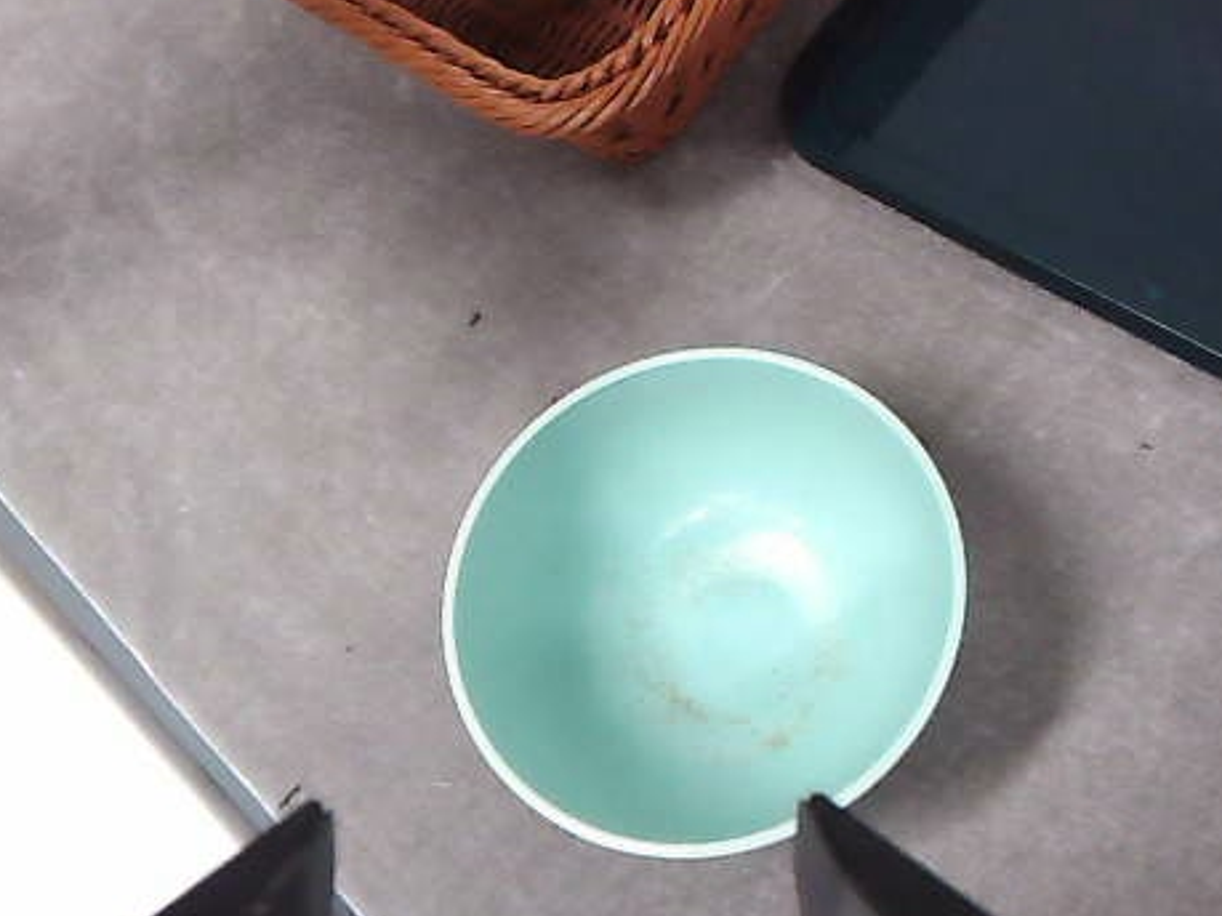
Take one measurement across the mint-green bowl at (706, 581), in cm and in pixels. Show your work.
Physical span ≈ 12.1 cm
Opposite edges: (469, 732), (936, 470)
Span in the image = √((936 - 469)² + (732 - 470)²) = 535 px
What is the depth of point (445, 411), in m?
0.376
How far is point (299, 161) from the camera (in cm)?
43.2
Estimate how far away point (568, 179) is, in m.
0.389
